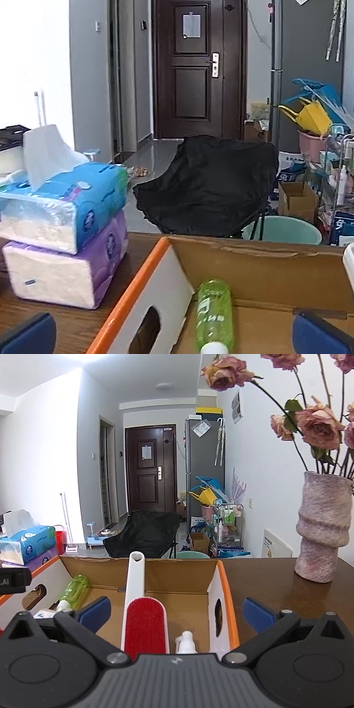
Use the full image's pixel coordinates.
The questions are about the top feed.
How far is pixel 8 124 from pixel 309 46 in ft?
7.82

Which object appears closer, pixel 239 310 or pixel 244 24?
pixel 239 310

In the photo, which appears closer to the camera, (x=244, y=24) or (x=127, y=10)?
(x=127, y=10)

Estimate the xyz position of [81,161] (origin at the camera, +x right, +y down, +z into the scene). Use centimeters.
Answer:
(-11.2, -1.9, 43.1)

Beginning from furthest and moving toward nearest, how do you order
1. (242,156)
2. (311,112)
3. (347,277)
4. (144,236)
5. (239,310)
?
(311,112)
(242,156)
(144,236)
(239,310)
(347,277)

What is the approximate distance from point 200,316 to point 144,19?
435.9 cm

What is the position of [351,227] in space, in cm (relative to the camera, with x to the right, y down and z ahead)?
(83.7, 22.3, 163.5)

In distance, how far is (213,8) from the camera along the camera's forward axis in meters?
4.21

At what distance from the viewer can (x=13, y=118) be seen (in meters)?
2.67

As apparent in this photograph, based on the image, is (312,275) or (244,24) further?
(244,24)

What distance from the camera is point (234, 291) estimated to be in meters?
0.35

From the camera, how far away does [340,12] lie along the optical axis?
2.46m

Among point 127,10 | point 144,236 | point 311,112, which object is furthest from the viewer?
point 127,10

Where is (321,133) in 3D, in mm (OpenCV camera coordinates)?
(949, -305, 2325)

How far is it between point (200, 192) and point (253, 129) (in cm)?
279.3

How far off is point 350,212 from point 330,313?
168.6cm

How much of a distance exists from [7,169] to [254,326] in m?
0.32

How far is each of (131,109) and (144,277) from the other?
3.68 meters

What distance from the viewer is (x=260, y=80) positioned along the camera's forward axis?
4334 mm

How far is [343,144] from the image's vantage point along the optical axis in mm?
1758

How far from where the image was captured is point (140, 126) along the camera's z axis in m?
4.27

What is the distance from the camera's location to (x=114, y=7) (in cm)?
345.7

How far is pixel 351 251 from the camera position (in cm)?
30.2
